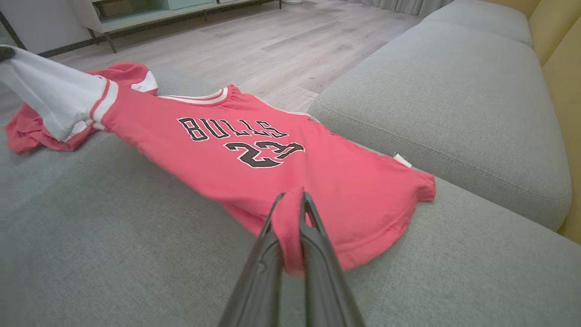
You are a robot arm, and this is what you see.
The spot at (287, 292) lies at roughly 20.0 cm from the camera.
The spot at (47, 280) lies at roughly 20.7 cm from the camera.
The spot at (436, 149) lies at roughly 42.3 cm from the camera.
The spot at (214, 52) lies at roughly 159.9 cm from the camera.
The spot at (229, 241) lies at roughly 22.9 cm from the camera.
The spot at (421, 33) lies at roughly 86.1 cm from the camera.
